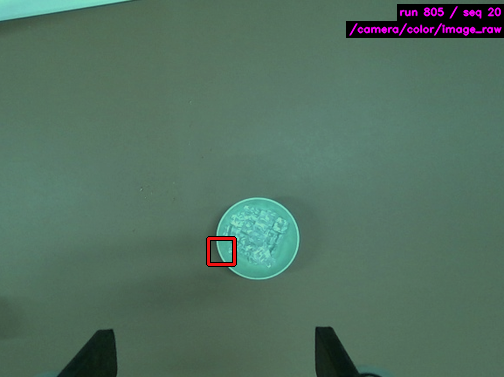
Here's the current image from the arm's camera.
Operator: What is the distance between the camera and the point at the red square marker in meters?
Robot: 0.568
